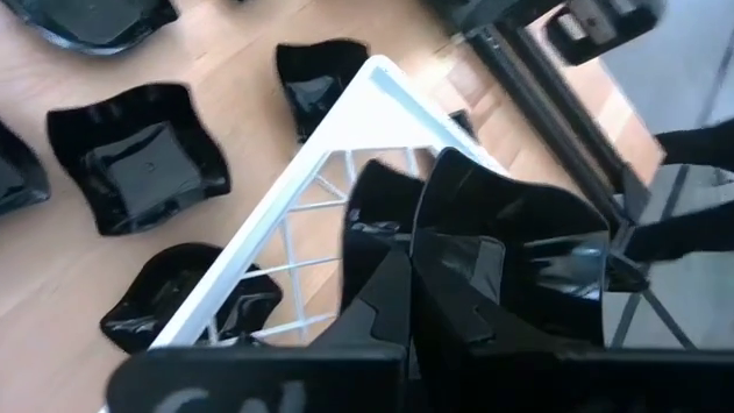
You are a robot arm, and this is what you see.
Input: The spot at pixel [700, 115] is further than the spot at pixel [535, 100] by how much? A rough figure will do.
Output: 198 cm.
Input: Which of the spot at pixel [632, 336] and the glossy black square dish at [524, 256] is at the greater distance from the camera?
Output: The spot at pixel [632, 336].
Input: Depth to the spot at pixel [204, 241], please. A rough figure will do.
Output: 28 cm.
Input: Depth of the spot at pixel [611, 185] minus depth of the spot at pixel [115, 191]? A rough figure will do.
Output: 23 cm.
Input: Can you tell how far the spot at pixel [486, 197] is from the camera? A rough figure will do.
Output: 14 cm.
